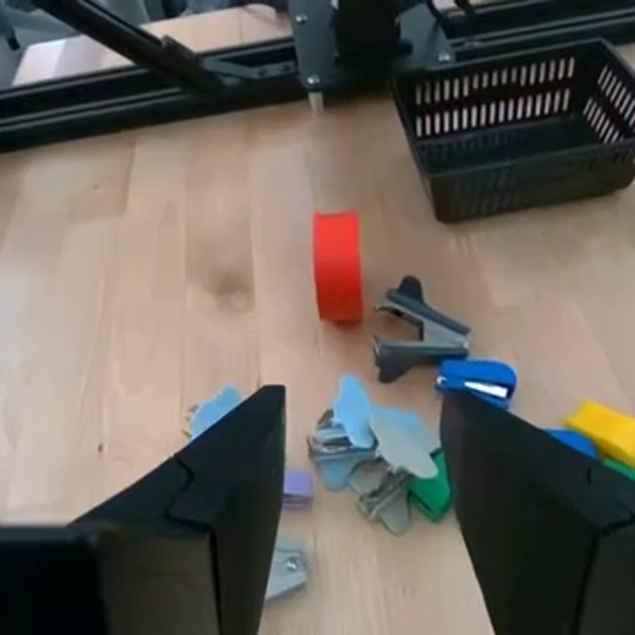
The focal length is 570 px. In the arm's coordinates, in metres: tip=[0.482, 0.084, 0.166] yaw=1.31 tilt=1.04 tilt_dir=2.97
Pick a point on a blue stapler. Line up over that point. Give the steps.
Blue stapler: at (478, 376)
Where the gripper would land: (401, 611)
Gap right in the picture ≈ 0.048 m
Gap up in the picture ≈ 0.104 m
Picture right, in the arm's axes = (cos(yaw), sin(yaw)) = (cos(1.31), sin(1.31)) = (0.258, 0.966)
Picture up, in the arm's axes = (-sin(yaw), cos(yaw)) = (-0.966, 0.258)
Move = gap right * picture right + gap up * picture up = 0.048 * (0.258, 0.966) + 0.104 * (-0.966, 0.258) = (-0.088, 0.073) m
New position = tip + move = (0.482, 0.084) + (-0.088, 0.073) = (0.394, 0.157) m
Distance to move = sqrt((-0.088)^2 + 0.073^2) = 0.114 m
Lined up before moving (within 0.02 m)? 0.114 >= 0.02, so no
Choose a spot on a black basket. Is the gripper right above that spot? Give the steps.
Black basket: at (537, 126)
Where the gripper would land: (401, 611)
Gap right in the picture ≈ 0.129 m
Gap up in the picture ≈ 0.323 m
Picture right, in the arm's axes = (cos(yaw), sin(yaw)) = (cos(1.31), sin(1.31)) = (0.258, 0.966)
Picture up, in the arm's axes = (-sin(yaw), cos(yaw)) = (-0.966, 0.258)
Move = gap right * picture right + gap up * picture up = 0.129 * (0.258, 0.966) + 0.323 * (-0.966, 0.258) = (-0.279, 0.208) m
New position = tip + move = (0.482, 0.084) + (-0.279, 0.208) = (0.203, 0.292) m
Distance to move = sqrt((-0.279)^2 + 0.208^2) = 0.348 m
Lined up (within 0.02 m)? 0.348 >= 0.02, so no
